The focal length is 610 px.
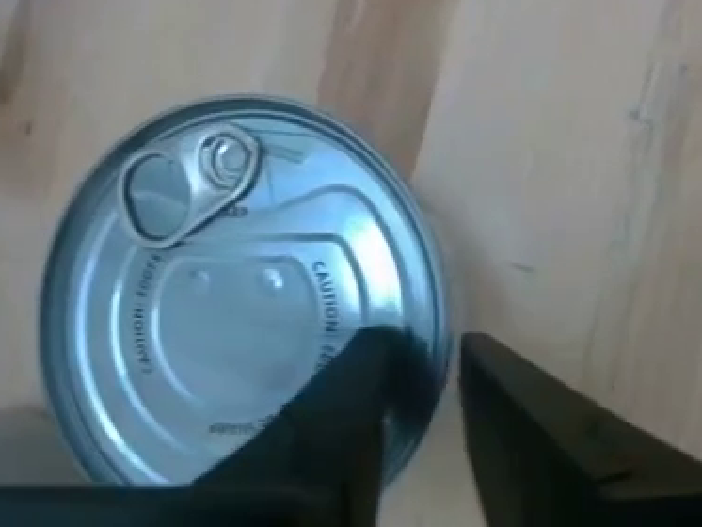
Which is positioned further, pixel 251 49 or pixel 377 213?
pixel 251 49

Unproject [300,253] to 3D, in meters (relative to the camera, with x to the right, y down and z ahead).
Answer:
(-0.008, -0.002, 0.099)

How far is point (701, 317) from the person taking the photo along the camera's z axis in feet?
0.334

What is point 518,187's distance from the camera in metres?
0.110

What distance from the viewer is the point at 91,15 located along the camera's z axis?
13.7 centimetres

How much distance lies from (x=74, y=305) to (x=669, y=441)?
0.346 ft

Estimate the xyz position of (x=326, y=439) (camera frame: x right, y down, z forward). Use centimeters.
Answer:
(-0.3, 1.9, 6.7)

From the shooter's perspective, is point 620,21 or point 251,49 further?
point 251,49

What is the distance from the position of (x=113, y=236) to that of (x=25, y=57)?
66mm

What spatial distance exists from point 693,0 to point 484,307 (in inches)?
2.54

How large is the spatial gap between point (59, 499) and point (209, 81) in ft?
0.352

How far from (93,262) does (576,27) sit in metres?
0.095

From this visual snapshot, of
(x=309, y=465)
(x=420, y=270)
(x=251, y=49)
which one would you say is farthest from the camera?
(x=251, y=49)

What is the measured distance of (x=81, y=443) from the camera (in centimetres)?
10.6

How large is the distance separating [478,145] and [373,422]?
60 millimetres

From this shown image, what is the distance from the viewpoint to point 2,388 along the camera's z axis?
0.145 metres

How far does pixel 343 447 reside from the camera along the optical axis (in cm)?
6.5

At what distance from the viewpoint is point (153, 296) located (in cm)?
10.4

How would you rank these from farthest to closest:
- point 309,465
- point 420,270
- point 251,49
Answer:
point 251,49
point 420,270
point 309,465

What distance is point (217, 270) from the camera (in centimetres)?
10.2

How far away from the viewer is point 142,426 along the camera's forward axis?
0.104 metres

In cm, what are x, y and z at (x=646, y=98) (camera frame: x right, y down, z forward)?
(5.2, -2.9, 10.4)

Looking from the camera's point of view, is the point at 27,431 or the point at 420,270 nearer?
the point at 420,270
